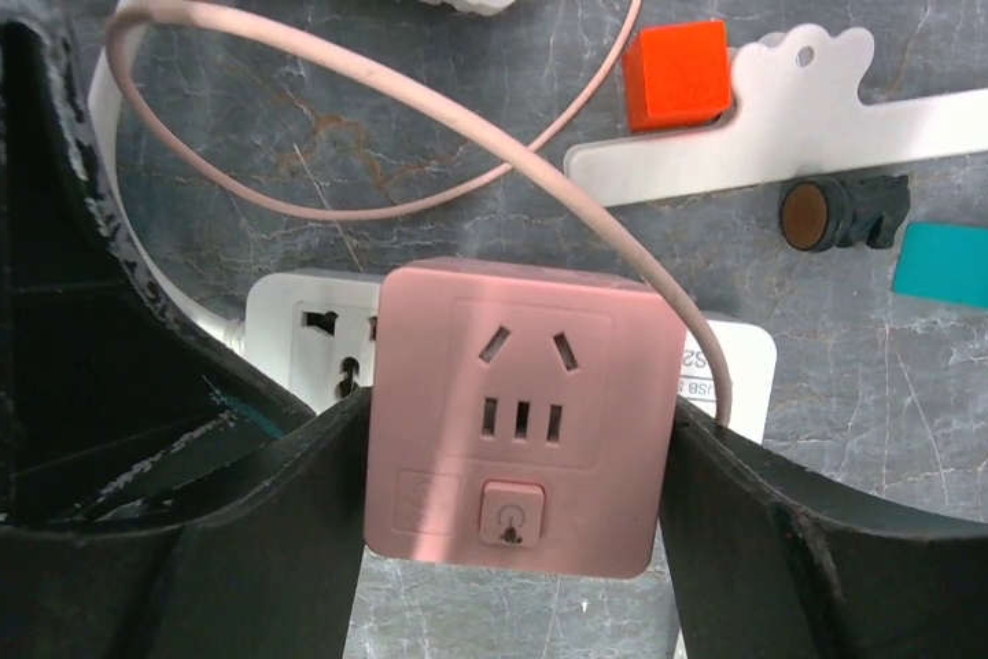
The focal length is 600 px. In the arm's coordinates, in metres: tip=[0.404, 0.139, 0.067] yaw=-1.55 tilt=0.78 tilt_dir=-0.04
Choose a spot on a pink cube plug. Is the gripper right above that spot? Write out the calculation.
Pink cube plug: at (511, 413)
Where the gripper would land: (513, 398)
Gap right in the picture ~ -0.002 m
Gap up in the picture ~ 0.005 m (measured in the arm's xy plane; from this camera angle, the point appears below the landing spot)
Picture right, in the arm's axes = (cos(yaw), sin(yaw)) = (cos(-1.55), sin(-1.55)) = (0.021, -1.000)
Picture up, in the arm's axes = (-sin(yaw), cos(yaw)) = (1.000, 0.021)
Move = gap right * picture right + gap up * picture up = -0.002 * (0.021, -1.000) + 0.005 * (1.000, 0.021) = (0.005, 0.002) m
Target = tip + move = (0.404, 0.139) + (0.005, 0.002) = (0.409, 0.141) m
Distance to move = sqrt(0.005**2 + 0.002**2) = 0.005 m
Lined up (within 0.02 m)? 0.005 < 0.02, so yes
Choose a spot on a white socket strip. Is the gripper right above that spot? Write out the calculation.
White socket strip: at (305, 323)
Where the gripper would land: (513, 398)
Gap right in the picture ~ -0.060 m
Gap up in the picture ~ 0.016 m
Picture right, in the arm's axes = (cos(yaw), sin(yaw)) = (cos(-1.55), sin(-1.55)) = (0.021, -1.000)
Picture up, in the arm's axes = (-sin(yaw), cos(yaw)) = (1.000, 0.021)
Move = gap right * picture right + gap up * picture up = -0.060 * (0.021, -1.000) + 0.016 * (1.000, 0.021) = (0.015, 0.060) m
Target = tip + move = (0.404, 0.139) + (0.015, 0.060) = (0.419, 0.199) m
Distance to move = sqrt(0.015**2 + 0.060**2) = 0.062 m
Lined up (within 0.02 m)? 0.062 >= 0.02, so no
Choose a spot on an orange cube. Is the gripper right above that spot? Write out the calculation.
Orange cube: at (677, 72)
Where the gripper would land: (513, 398)
Gap right in the picture ~ 0.049 m
Gap up in the picture ~ 0.089 m
Picture right, in the arm's axes = (cos(yaw), sin(yaw)) = (cos(-1.55), sin(-1.55)) = (0.021, -1.000)
Picture up, in the arm's axes = (-sin(yaw), cos(yaw)) = (1.000, 0.021)
Move = gap right * picture right + gap up * picture up = 0.049 * (0.021, -1.000) + 0.089 * (1.000, 0.021) = (0.090, -0.047) m
Target = tip + move = (0.404, 0.139) + (0.090, -0.047) = (0.494, 0.092) m
Distance to move = sqrt(0.090**2 + (-0.047)**2) = 0.102 m
Lined up (within 0.02 m)? 0.102 >= 0.02, so no
